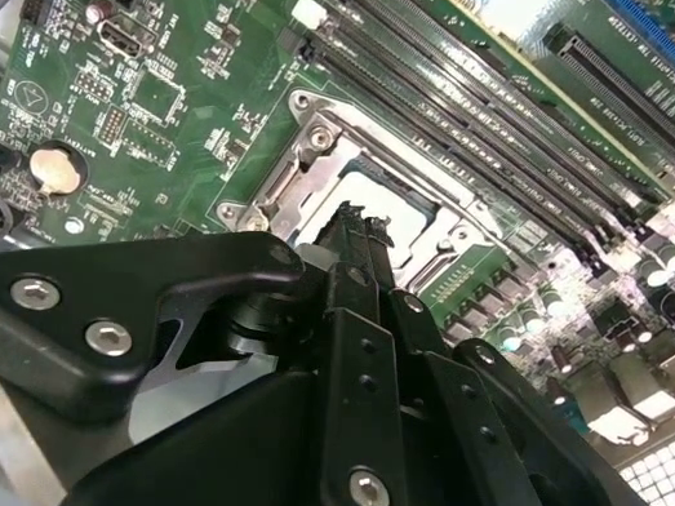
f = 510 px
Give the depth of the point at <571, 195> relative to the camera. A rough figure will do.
20 centimeters
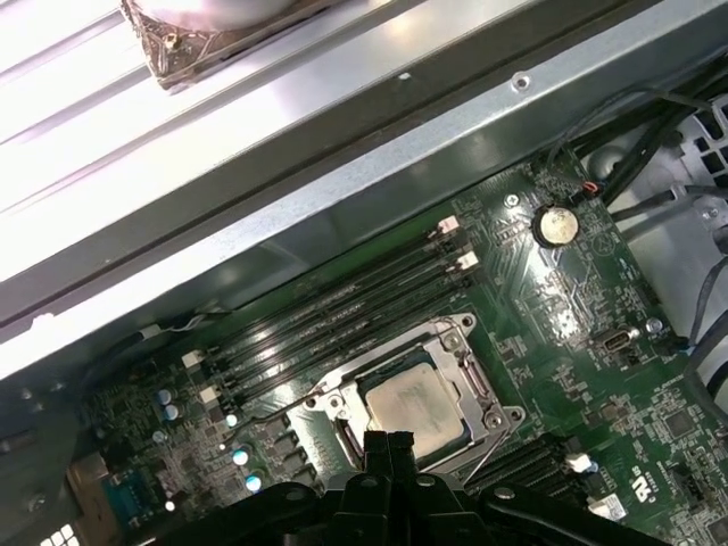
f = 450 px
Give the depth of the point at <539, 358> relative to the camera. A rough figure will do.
24 centimeters
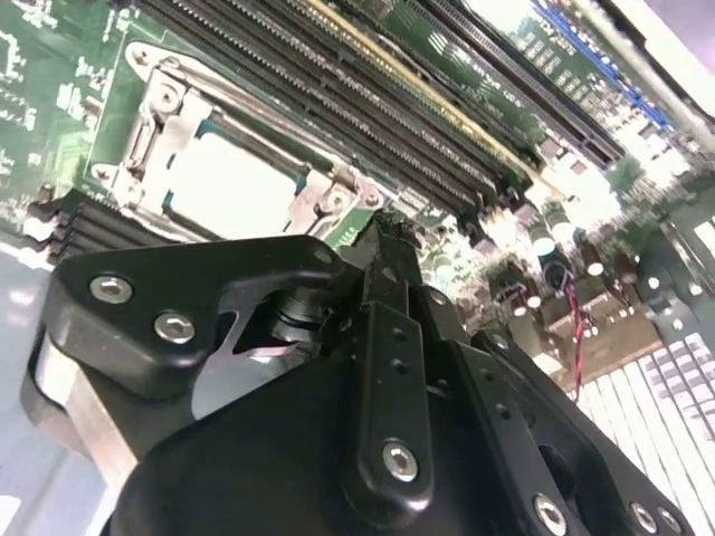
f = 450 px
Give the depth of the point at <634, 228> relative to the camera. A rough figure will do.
18 centimeters
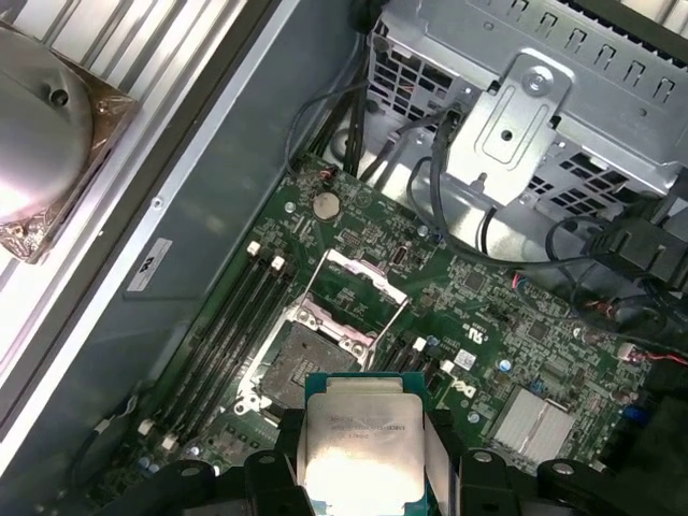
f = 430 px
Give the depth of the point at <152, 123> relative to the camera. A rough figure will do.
35 centimeters
